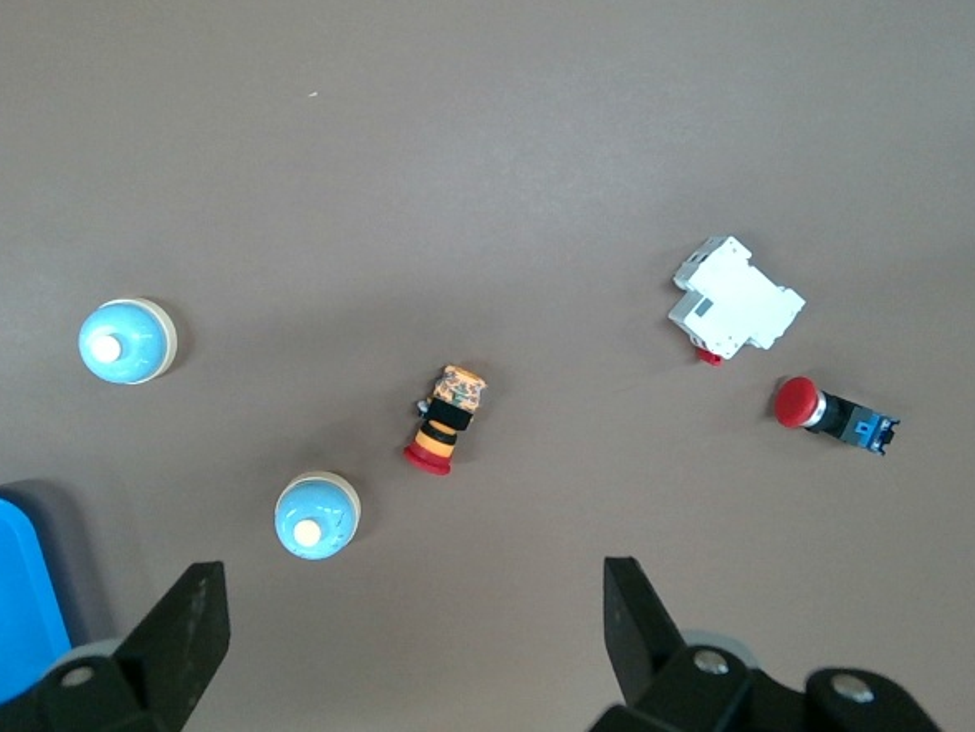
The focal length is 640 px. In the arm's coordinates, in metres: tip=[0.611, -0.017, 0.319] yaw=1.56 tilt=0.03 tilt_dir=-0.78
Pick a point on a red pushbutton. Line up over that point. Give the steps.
Red pushbutton: pixel (836, 411)
Going straight down, the gripper lands at: (447, 358)
Offset right in the picture ≈ 0.281 m
Offset up in the picture ≈ -0.037 m
Picture right, in the arm's axes = (cos(yaw), sin(yaw)) = (cos(1.56), sin(1.56)) = (0.011, 1.000)
Picture up, in the arm's axes = (-sin(yaw), cos(yaw)) = (-1.000, 0.011)
Move = offset right × picture right + offset up × picture up = 0.281 × (0.011, 1.000) + (-0.037) × (-1.000, 0.011) = (0.040, 0.281) m
New position = tip + move = (0.611, -0.017) + (0.040, 0.281) = (0.651, 0.264) m
Distance to move = √(0.040² + 0.281²) = 0.284 m
Lined up already (within 0.02 m)? 0.284 ≥ 0.02, so no
